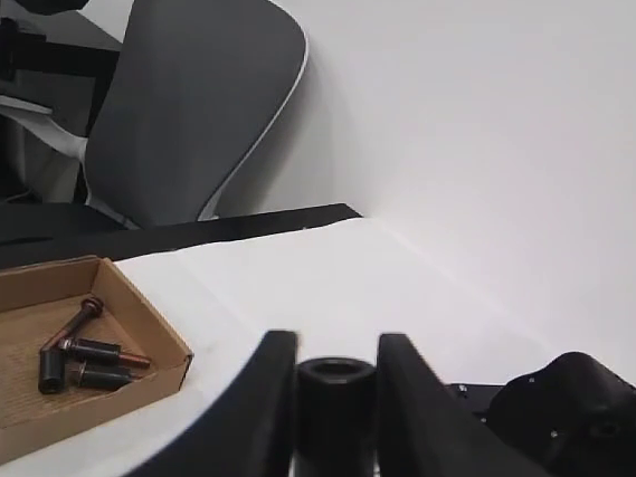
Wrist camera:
Query: Quick one: depth of the black sleeve at (334, 428)?
Result: 0.103 m
Query: Tell me: the spot at (626, 12) or the spot at (433, 65), which is nearer the camera?
Result: The spot at (626, 12)
Query: What distance is the spot at (461, 266) from the camera at?
Result: 0.839 m
Query: Which of the spot at (158, 133) and the spot at (238, 317) is the camera farther from?
Result: The spot at (158, 133)
Query: Can you tell me which is farther away, the spot at (274, 474) or the spot at (39, 276)?
Result: The spot at (39, 276)
Query: Roughly how far is the spot at (433, 65) from the black sleeve at (334, 428) in the actual scene?
Result: 0.801 m
